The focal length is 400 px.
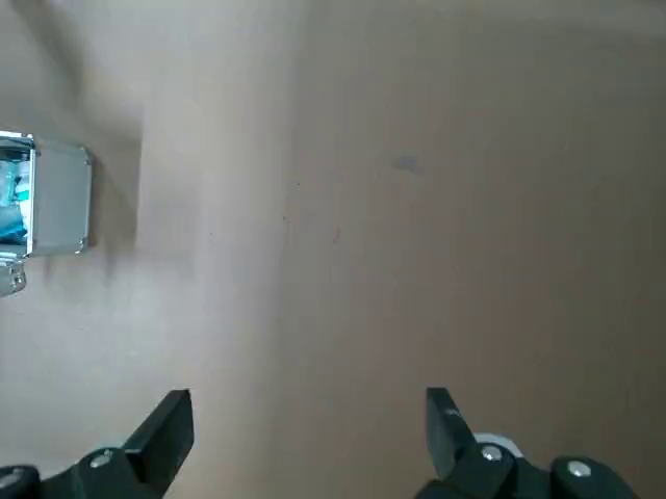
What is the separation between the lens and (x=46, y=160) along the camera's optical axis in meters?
0.526

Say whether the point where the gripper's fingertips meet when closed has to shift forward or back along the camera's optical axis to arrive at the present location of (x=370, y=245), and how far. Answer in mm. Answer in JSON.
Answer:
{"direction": "forward", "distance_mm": 451}

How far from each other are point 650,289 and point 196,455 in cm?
74.6

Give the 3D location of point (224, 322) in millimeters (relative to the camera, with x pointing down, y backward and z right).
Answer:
(112, -632, -173)

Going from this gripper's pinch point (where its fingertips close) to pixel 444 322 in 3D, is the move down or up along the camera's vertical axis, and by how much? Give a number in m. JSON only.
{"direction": "down", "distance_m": 0.054}

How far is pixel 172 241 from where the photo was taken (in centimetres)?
62.8

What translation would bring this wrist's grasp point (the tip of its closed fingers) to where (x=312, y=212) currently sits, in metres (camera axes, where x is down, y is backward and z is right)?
(-0.113, -0.453, -0.024)

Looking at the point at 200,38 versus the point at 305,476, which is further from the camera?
the point at 305,476

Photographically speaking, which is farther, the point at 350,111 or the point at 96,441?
the point at 96,441

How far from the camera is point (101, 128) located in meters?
0.622

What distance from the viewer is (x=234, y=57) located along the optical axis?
1.965 ft

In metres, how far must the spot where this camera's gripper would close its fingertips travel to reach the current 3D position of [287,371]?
0.499

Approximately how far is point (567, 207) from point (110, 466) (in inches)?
25.09

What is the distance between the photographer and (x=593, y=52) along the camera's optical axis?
0.564 m

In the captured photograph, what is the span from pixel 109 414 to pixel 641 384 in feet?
2.732

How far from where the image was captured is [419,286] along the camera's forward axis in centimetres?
60.7

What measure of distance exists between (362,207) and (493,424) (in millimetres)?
390

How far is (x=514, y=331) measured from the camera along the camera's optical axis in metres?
0.602

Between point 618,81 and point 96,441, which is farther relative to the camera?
point 96,441

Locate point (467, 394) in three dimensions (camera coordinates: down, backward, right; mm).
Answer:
(220, -615, 204)

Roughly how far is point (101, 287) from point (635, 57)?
0.864 meters

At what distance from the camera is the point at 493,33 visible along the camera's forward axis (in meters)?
0.571

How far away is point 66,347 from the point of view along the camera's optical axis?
654mm

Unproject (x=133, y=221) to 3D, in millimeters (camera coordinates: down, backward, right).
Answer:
(-46, -630, -315)

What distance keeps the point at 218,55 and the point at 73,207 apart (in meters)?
0.311
